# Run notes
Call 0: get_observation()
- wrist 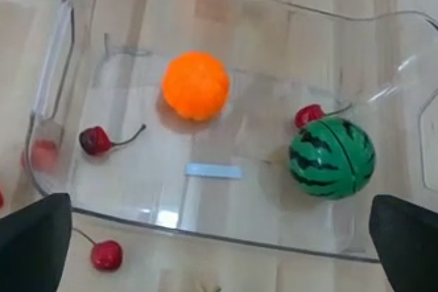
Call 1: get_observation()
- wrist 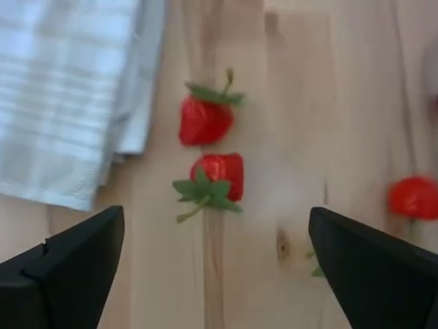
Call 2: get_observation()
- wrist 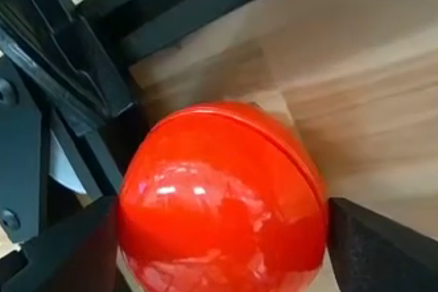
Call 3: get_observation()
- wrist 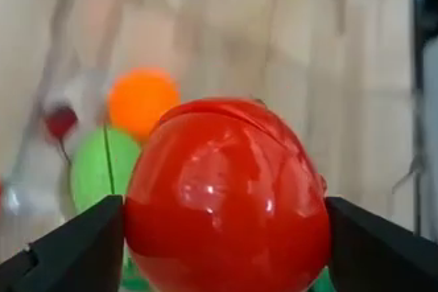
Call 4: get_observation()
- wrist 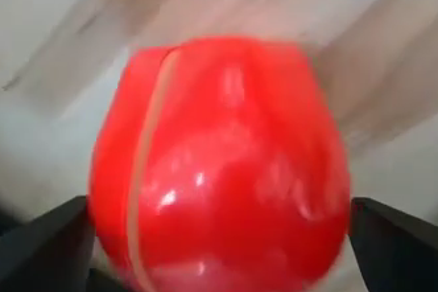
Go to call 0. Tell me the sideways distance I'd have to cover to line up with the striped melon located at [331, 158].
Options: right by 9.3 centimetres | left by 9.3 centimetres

right by 9.3 centimetres

